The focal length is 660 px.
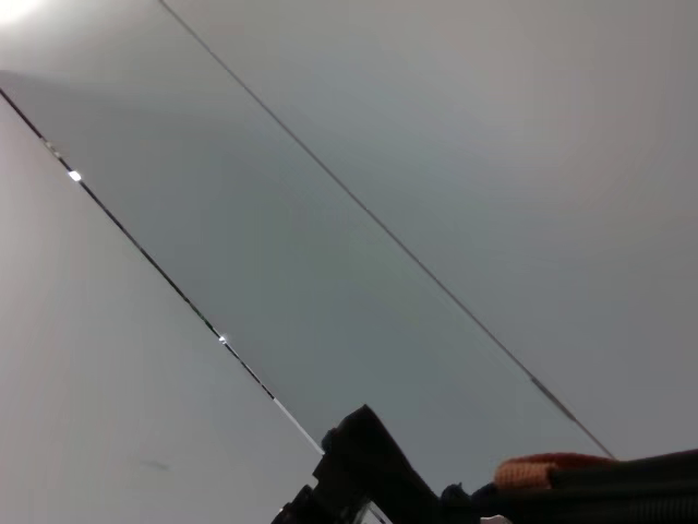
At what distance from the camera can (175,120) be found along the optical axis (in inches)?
27.14

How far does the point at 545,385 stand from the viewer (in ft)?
1.738

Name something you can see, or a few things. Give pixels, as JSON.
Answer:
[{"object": "orange handle", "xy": [545, 471]}]

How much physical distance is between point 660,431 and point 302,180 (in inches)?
13.87

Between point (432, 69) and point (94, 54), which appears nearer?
point (432, 69)

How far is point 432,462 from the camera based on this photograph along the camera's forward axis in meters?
0.697

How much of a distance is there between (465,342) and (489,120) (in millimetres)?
208

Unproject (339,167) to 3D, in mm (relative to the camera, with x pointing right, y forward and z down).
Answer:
(-14, 557, -81)

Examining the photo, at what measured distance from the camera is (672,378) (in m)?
0.447

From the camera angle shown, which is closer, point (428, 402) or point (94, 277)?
point (428, 402)

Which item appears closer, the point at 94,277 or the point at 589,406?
the point at 589,406

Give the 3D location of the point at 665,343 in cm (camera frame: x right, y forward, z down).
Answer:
(20.2, 43.6, 5.2)

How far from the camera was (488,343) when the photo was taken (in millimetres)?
548

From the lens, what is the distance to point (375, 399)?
2.324 ft

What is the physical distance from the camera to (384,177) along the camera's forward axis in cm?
52.7

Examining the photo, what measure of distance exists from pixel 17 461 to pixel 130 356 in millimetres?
168

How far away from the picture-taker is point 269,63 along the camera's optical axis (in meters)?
0.549

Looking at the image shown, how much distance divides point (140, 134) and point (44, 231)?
0.766ft
